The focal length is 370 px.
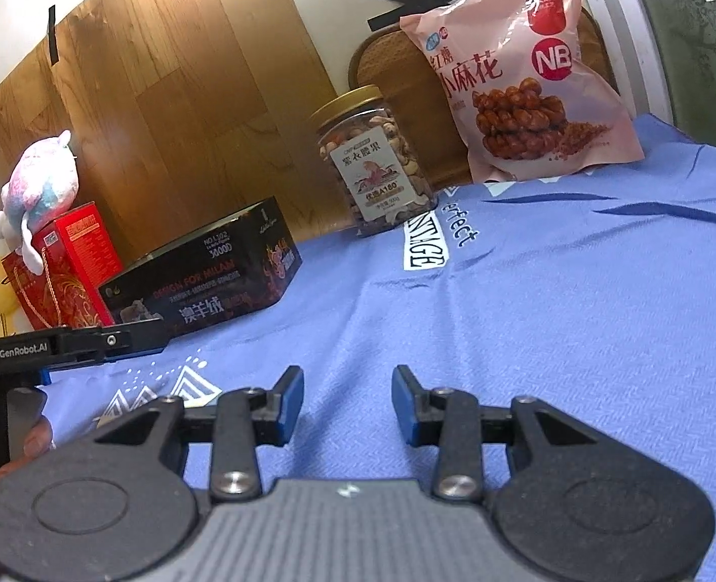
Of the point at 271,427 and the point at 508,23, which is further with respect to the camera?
the point at 508,23

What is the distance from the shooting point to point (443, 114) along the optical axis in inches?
16.90

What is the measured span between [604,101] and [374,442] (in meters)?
0.347

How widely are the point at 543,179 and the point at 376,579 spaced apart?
1.179 feet

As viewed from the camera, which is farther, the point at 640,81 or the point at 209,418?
the point at 640,81

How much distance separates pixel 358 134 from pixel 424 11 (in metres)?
0.213

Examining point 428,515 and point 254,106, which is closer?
point 428,515

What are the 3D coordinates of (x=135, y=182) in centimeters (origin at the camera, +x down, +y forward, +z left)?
(-16.8, 49.6, 34.3)

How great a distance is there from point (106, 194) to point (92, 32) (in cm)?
28.2

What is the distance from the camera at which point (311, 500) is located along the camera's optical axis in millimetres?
53

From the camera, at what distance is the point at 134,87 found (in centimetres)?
42.3

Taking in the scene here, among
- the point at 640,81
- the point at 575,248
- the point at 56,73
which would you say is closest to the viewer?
the point at 575,248

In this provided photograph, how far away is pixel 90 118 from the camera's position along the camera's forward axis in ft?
1.461

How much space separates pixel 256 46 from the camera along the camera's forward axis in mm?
401

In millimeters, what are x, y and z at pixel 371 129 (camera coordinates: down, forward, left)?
(-167, 367, -15)

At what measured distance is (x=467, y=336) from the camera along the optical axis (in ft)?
0.611

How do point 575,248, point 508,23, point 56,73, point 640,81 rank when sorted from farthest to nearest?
point 56,73 > point 640,81 > point 508,23 > point 575,248

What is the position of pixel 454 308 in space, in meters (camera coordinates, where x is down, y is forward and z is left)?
(0.010, 0.209, -0.054)

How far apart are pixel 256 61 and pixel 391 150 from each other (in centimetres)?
22.6

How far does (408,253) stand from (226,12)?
0.406 m

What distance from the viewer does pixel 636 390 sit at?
116mm

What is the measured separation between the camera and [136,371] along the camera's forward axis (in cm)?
30.7

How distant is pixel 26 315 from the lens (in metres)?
0.479
